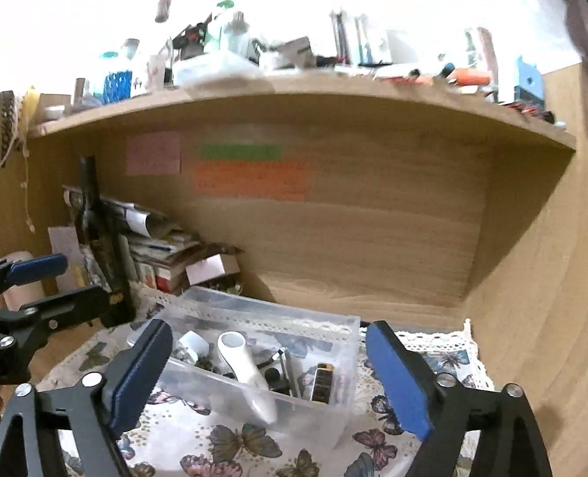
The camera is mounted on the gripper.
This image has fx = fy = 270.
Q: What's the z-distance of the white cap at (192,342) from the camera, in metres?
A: 0.326 metres
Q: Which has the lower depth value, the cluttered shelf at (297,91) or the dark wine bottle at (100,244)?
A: the cluttered shelf
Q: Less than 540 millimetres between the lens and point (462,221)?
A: yes
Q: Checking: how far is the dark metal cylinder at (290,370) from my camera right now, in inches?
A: 13.1 inches
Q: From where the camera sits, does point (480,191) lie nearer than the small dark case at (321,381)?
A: no
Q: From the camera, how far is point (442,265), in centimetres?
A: 43.0 centimetres
